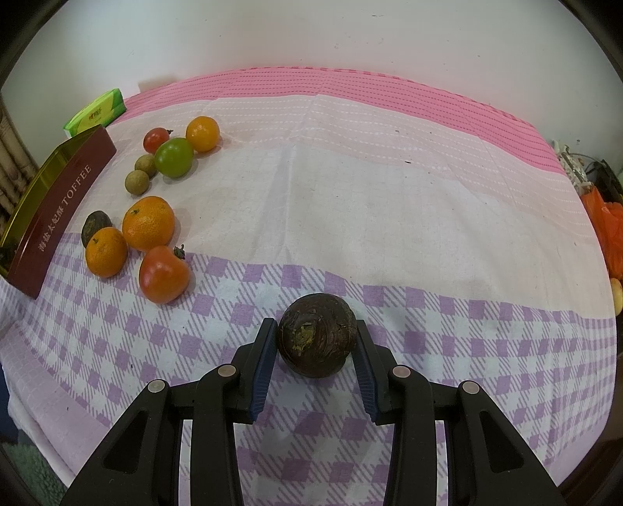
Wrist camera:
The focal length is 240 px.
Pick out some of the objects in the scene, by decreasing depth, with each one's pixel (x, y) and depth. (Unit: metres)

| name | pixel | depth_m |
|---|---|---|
| small red tomato | [155, 137] | 0.190 |
| yellow-orange round fruit | [203, 133] | 0.179 |
| green round fruit | [146, 163] | 0.173 |
| green round fruit | [173, 159] | 0.166 |
| green round fruit | [136, 182] | 0.164 |
| yellow-orange round fruit | [149, 224] | 0.129 |
| red-orange tomato | [164, 274] | 0.115 |
| dark green oval fruit | [316, 334] | 0.101 |

